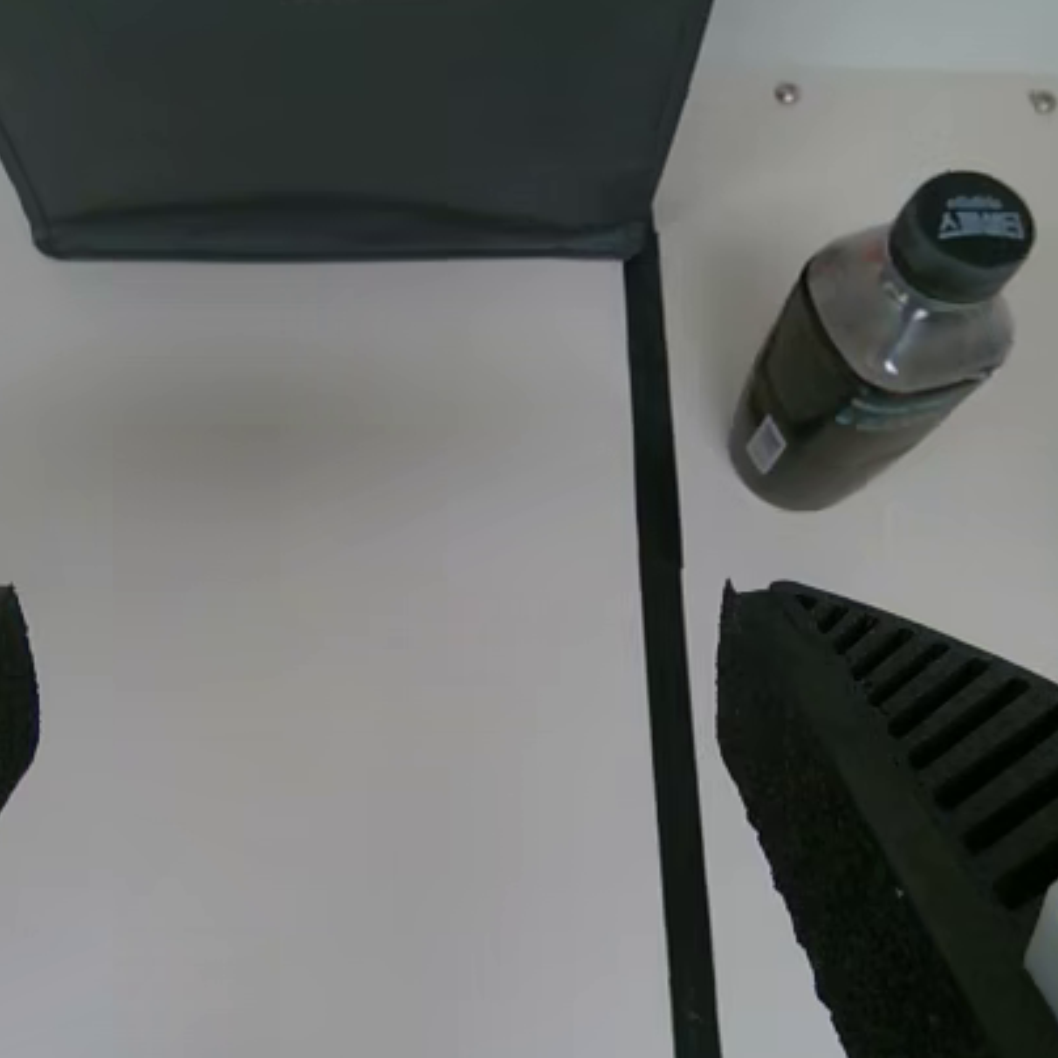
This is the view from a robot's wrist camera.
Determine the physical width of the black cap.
0.038 m, roughly.

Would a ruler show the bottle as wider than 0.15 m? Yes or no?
No.

